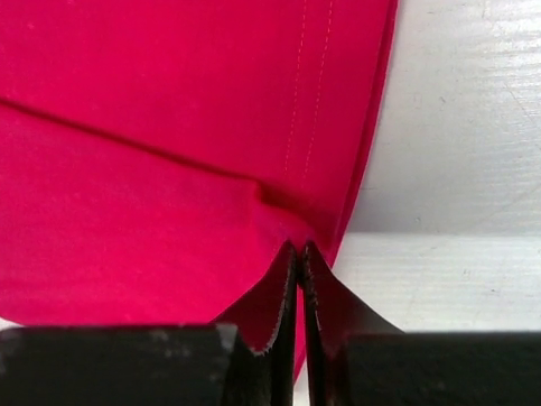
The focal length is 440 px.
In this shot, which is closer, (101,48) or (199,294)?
(101,48)

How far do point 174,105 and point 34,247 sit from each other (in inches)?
4.45

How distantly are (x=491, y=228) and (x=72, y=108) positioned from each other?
0.145m

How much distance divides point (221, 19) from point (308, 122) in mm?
38

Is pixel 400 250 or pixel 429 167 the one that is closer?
pixel 429 167

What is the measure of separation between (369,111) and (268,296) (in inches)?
2.39

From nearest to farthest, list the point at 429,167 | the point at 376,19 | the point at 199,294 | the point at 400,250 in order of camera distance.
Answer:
the point at 376,19 < the point at 429,167 < the point at 400,250 < the point at 199,294

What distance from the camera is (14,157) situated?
176 mm

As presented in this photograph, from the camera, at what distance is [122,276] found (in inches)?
8.04

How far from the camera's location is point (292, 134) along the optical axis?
13.5 centimetres

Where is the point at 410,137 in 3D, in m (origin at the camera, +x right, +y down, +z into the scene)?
(0.041, -0.019, 0.125)

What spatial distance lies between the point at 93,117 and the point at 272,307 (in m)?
0.101

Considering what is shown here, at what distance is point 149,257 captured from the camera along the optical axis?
7.49 inches

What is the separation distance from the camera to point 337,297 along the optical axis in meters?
0.097

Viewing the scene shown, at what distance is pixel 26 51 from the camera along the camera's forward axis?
0.147 meters

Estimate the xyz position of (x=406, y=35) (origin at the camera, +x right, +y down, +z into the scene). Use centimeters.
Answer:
(3.5, -4.3, 10.9)

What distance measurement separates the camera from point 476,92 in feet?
0.367

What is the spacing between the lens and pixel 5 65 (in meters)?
0.152

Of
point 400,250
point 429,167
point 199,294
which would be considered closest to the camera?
point 429,167

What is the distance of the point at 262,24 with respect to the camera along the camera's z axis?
0.119 meters

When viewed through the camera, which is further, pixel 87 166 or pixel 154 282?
pixel 154 282

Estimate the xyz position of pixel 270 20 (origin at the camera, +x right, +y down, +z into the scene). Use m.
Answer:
(0.000, -0.049, 0.118)
